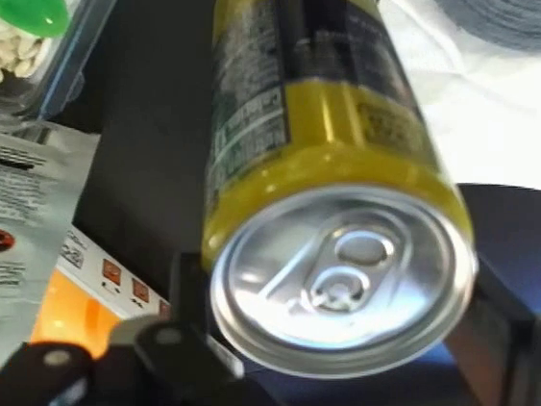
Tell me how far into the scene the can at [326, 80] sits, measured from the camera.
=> approx. 15.4 cm
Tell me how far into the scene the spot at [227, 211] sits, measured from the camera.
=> approx. 13.6 cm
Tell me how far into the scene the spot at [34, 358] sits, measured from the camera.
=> approx. 11.0 cm
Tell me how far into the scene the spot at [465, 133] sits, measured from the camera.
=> approx. 44.6 cm
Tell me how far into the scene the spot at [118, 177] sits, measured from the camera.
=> approx. 46.7 cm
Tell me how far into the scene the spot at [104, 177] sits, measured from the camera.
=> approx. 46.7 cm
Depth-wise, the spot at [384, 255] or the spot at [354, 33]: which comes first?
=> the spot at [384, 255]
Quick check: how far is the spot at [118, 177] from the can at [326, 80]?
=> approx. 33.4 cm
